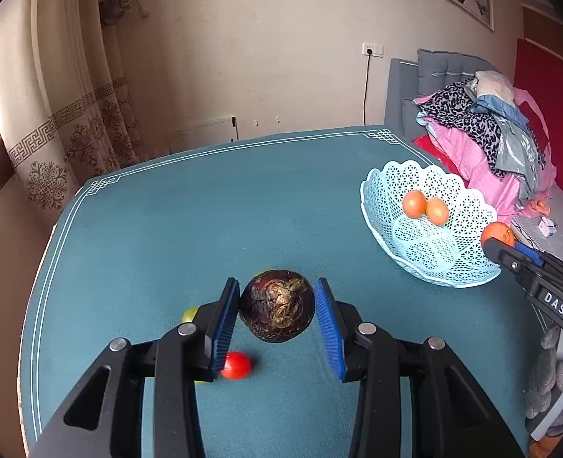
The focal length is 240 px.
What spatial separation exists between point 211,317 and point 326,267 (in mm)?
193

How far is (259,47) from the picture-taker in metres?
1.045

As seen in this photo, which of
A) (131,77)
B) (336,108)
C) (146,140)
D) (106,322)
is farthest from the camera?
(336,108)

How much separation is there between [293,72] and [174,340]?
149.7cm

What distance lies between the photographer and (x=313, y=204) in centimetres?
33.8

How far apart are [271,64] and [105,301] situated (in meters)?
1.395

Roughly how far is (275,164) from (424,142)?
4.590 feet

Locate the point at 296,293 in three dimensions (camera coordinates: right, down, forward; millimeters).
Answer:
(8, 32, 117)

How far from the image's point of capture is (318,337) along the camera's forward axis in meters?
0.209

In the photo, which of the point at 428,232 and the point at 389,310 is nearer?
the point at 389,310

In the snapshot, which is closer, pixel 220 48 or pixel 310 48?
pixel 220 48

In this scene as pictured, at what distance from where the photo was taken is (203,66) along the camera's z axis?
3.390 ft

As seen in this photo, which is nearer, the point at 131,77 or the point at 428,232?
the point at 428,232

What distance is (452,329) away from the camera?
0.196 m

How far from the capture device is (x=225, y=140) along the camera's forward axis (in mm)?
1373

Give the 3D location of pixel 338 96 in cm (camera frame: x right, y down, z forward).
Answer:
(38.7, -88.4, 137.8)

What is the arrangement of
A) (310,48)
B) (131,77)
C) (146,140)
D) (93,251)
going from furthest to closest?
1. (146,140)
2. (310,48)
3. (131,77)
4. (93,251)

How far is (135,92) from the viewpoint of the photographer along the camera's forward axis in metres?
0.984

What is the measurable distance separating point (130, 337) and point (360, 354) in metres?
0.234

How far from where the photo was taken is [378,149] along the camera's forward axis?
0.455 metres

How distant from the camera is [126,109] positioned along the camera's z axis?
962mm

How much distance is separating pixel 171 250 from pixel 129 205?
144 mm

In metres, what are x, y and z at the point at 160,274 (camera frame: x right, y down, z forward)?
(-0.143, 0.054, 0.251)
